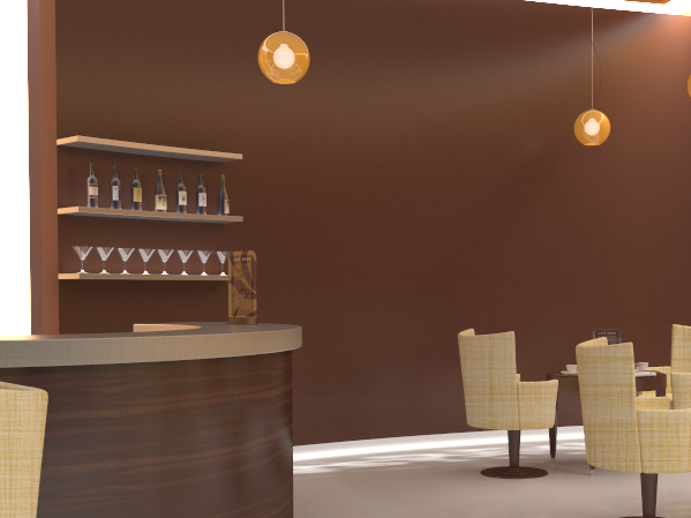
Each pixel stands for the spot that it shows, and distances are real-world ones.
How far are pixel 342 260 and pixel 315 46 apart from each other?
5.48ft

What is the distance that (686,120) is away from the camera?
362 inches

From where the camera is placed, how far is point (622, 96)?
906cm

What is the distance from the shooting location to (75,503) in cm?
397

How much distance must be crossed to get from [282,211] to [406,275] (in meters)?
1.20

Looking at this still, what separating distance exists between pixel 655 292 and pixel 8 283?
17.8 feet

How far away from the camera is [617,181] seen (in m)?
9.02

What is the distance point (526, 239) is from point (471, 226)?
535 millimetres

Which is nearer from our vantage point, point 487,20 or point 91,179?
point 91,179

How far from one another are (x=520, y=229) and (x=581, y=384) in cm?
355

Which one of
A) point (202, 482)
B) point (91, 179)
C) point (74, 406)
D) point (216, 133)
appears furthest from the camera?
point (216, 133)

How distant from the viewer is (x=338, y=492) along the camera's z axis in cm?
652

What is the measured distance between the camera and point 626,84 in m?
9.07

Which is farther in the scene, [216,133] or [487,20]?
[487,20]

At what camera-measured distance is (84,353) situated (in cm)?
396

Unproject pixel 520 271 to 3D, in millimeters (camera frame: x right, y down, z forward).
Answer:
(1514, 108, 8752)

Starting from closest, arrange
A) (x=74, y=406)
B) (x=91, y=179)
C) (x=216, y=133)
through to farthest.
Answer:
(x=74, y=406)
(x=91, y=179)
(x=216, y=133)

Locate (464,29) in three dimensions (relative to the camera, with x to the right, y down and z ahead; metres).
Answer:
(1.00, -1.93, 8.66)

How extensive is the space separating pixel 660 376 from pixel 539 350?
1824 millimetres

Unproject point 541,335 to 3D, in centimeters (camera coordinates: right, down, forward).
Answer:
(171, 66, 879)

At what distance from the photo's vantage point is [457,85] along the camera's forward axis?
8625mm

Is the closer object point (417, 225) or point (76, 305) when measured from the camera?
point (76, 305)

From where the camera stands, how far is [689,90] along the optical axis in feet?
21.7
